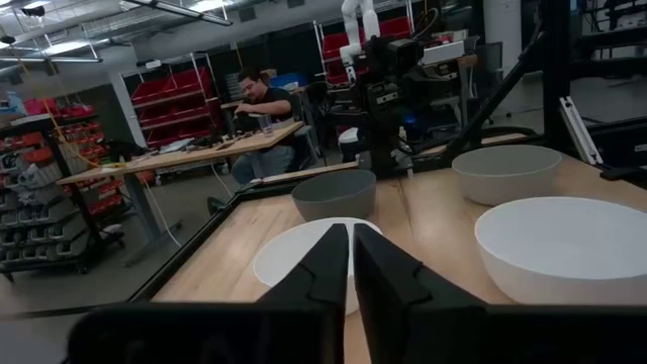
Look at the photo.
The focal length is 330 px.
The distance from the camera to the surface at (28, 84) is 4.09 m.
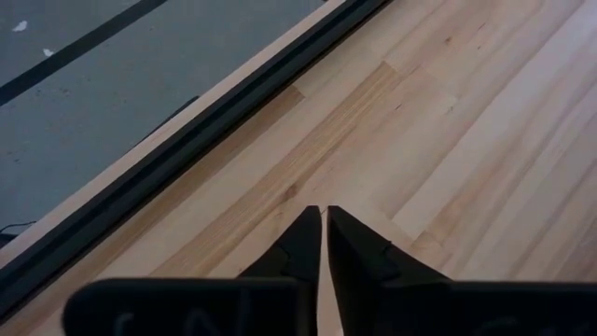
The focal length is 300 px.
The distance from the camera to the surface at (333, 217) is 0.09 m.
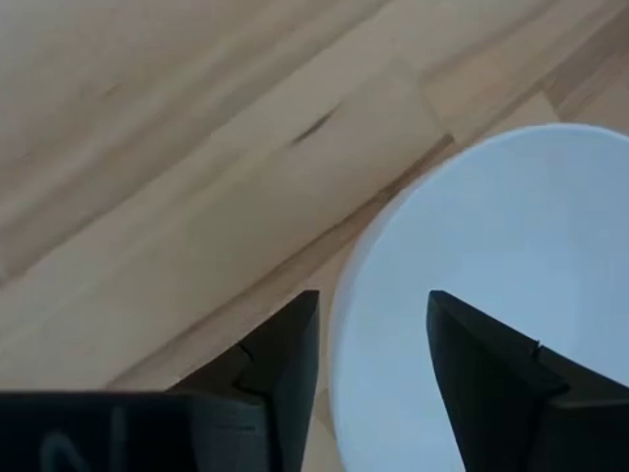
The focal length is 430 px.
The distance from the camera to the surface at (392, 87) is 0.18 m.
